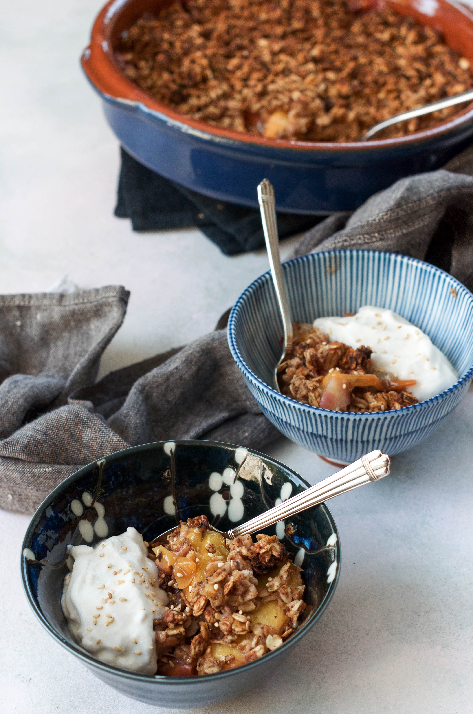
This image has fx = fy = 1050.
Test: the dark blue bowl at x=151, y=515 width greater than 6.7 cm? yep
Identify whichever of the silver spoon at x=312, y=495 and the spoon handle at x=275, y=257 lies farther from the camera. spoon handle
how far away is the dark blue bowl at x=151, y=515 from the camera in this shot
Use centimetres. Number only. 53.6
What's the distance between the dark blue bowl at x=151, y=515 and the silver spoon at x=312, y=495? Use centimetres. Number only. 9.8
